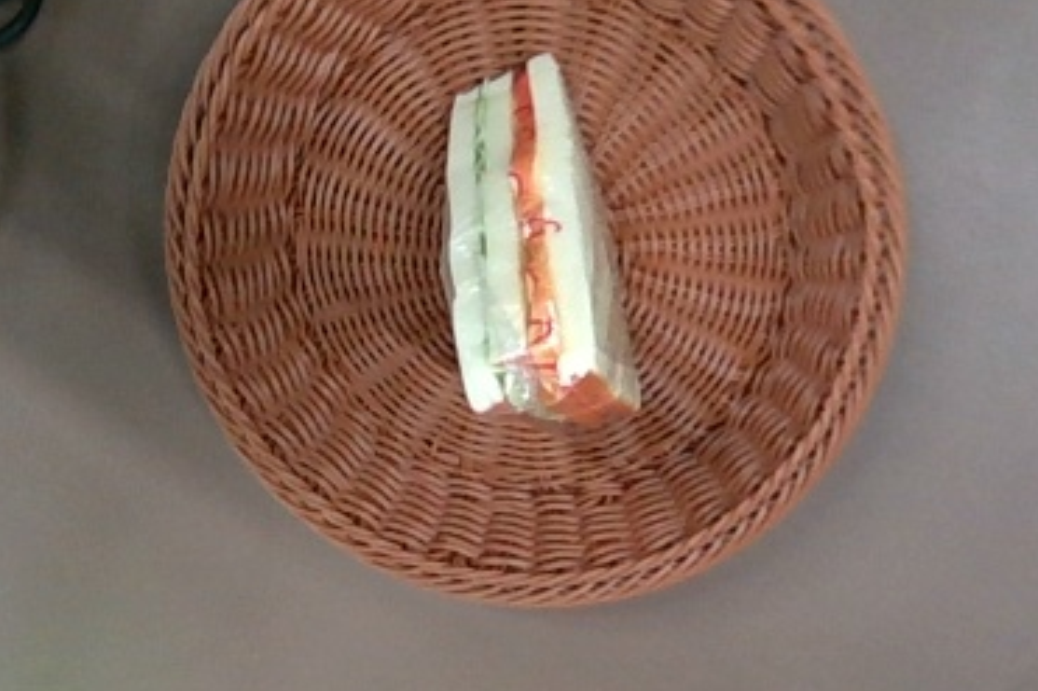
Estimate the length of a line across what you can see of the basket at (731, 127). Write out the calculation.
Physical size ~ 28.9 cm
Edge pixels: (169, 237), (902, 237)
Size in pixels = 902 - 169 = 733 px
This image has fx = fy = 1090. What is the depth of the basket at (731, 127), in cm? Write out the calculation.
Distance = focal length * physical size / size in pixels = 1090 * 28.9 / 733 = 43.0 cm
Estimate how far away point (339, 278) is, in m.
0.47
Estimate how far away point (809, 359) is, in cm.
44.6
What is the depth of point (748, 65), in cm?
43.1
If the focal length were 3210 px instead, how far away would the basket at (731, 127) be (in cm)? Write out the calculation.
Distance = focal length * physical size / size in pixels = 3210 * 28.9 / 733 = 126.6 cm
